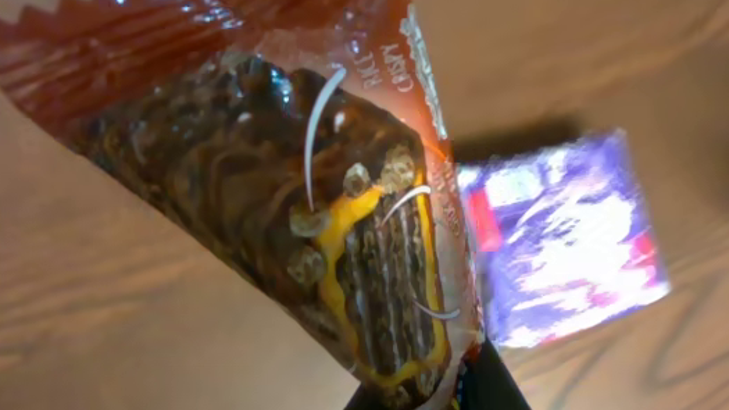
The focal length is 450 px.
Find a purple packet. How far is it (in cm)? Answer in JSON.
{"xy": [568, 264], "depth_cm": 28.8}
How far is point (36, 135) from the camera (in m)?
0.30
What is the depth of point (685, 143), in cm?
38.4
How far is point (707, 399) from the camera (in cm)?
35.9
